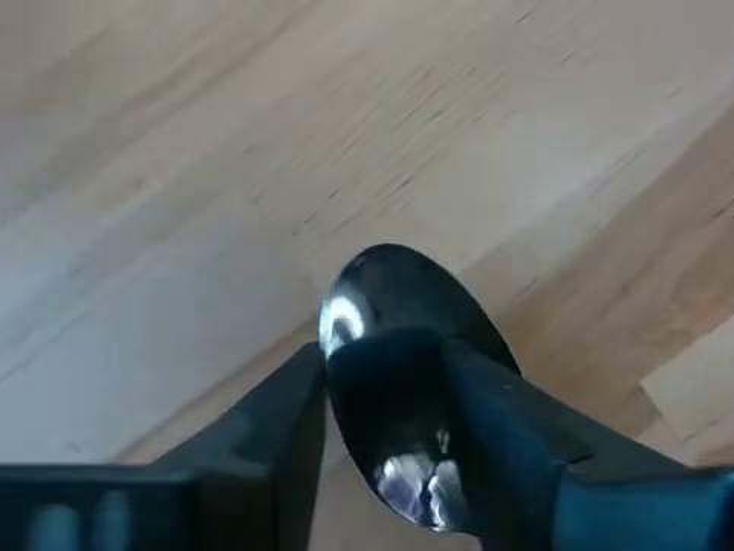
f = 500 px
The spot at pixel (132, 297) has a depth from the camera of 10 centimetres.
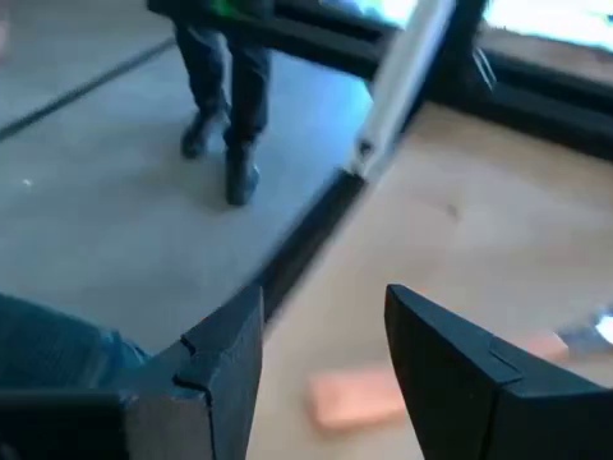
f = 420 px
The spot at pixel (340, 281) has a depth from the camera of 21 centimetres.
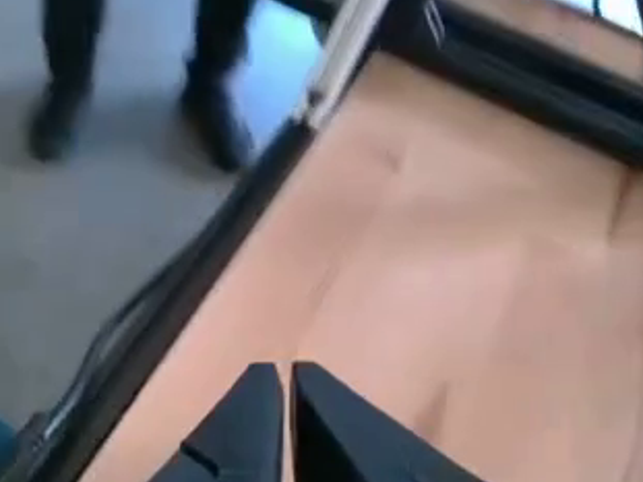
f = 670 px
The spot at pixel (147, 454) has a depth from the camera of 27 centimetres.
